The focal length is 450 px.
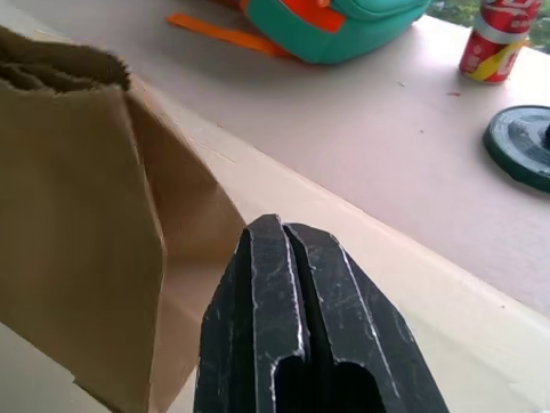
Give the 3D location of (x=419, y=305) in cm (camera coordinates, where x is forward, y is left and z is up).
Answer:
(30.7, -9.5, -6.5)

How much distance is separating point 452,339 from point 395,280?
5.1cm

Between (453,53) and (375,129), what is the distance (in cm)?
19.9

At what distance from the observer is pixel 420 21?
0.604m

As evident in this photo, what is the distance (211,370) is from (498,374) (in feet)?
0.886

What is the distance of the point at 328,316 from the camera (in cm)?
6.5

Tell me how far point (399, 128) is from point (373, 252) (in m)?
0.161

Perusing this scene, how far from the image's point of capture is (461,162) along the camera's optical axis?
41.3 centimetres

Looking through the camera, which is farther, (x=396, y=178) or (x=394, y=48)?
(x=394, y=48)

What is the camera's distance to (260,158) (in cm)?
39.9

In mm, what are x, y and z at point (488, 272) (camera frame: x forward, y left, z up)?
(330, -151, -46)

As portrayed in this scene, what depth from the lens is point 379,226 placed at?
13.89 inches

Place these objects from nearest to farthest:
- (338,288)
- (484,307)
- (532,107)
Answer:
(338,288)
(484,307)
(532,107)

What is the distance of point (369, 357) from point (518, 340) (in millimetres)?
280

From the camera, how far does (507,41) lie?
0.474 m

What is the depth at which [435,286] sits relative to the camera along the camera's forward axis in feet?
1.044

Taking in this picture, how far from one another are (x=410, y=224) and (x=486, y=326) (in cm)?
9.1

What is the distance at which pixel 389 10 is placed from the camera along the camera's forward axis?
47.6 cm

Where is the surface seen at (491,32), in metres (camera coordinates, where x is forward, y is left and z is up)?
(0.474, -0.226, 0.183)

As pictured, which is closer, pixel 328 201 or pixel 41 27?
pixel 328 201

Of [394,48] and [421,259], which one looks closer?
[421,259]

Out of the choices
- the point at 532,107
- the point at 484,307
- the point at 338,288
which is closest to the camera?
the point at 338,288

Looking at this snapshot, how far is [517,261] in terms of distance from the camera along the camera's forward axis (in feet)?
1.111
